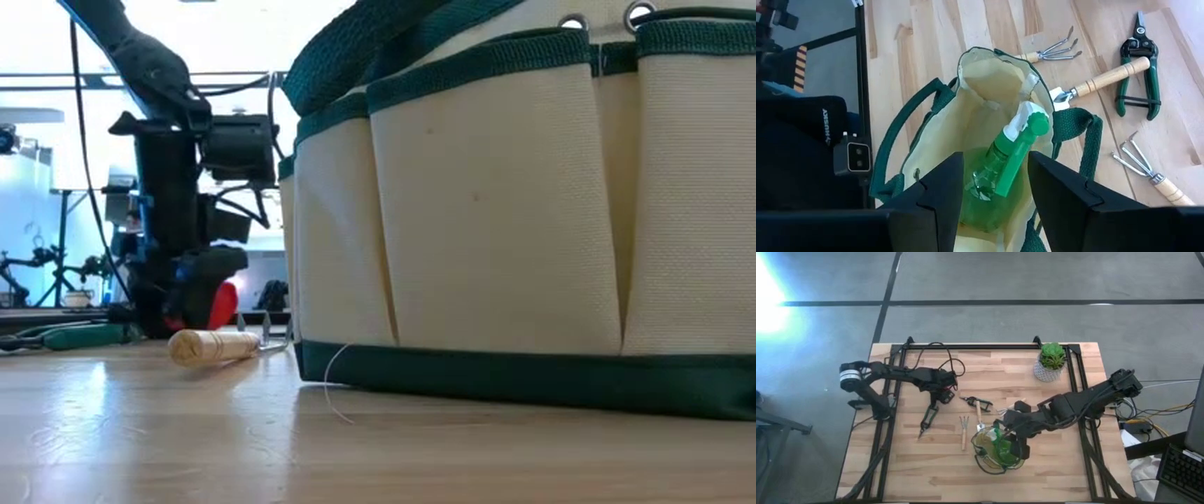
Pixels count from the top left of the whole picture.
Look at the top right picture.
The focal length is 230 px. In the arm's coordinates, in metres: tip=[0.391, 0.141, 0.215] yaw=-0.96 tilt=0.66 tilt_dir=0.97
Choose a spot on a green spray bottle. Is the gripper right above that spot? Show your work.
Green spray bottle: at (1011, 157)
Going straight down, the gripper lands at: (1018, 170)
Gap right in the picture ≈ -0.004 m
Gap up in the picture ≈ 0.010 m
Picture right, in the arm's axes = (cos(yaw), sin(yaw)) = (cos(-0.96), sin(-0.96)) = (0.574, -0.819)
Picture up, in the arm's axes = (-sin(yaw), cos(yaw)) = (0.819, 0.574)
Move = gap right * picture right + gap up * picture up = -0.004 * (0.574, -0.819) + 0.010 * (0.819, 0.574) = (0.006, 0.009) m
Goal = tip + move = (0.391, 0.141) + (0.006, 0.009) = (0.397, 0.150) m
Distance to move = sqrt(0.006^2 + 0.009^2) = 0.011 m
Lined up (within 0.02 m)? 0.011 < 0.02, so yes
